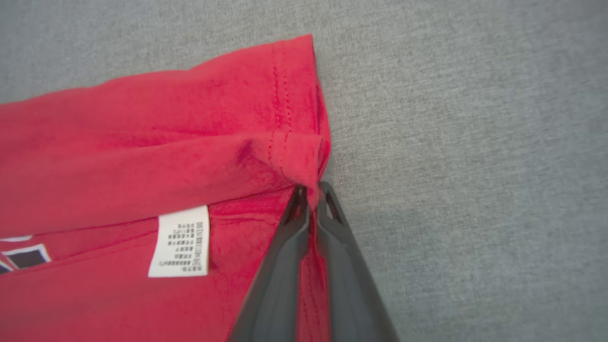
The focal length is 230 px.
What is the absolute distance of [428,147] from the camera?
0.102m

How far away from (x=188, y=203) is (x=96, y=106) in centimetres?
7.0

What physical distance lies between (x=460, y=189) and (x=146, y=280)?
5.80 inches

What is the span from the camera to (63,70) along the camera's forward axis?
135 millimetres

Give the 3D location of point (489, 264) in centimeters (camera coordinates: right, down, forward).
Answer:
(7.8, 4.0, 9.5)

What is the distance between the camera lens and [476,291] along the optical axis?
9.6 cm

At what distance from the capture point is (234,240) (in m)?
0.104

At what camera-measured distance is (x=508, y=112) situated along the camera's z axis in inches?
3.88

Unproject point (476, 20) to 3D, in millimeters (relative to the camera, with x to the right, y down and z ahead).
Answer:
(81, -70, 105)

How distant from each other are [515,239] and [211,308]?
0.134 meters

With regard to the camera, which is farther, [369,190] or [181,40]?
[181,40]

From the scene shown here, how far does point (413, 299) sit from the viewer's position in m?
0.099

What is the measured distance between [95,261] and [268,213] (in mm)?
91

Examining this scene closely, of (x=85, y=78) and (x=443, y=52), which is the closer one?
(x=443, y=52)

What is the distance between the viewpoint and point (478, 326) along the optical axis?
9.5 centimetres

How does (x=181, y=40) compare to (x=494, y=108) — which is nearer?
(x=494, y=108)

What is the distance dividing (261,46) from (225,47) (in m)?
0.029

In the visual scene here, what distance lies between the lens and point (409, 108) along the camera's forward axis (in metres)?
0.105

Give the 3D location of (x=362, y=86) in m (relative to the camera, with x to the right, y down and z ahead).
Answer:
(0.028, -0.039, 0.109)

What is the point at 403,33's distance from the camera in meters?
0.109

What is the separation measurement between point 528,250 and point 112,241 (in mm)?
190
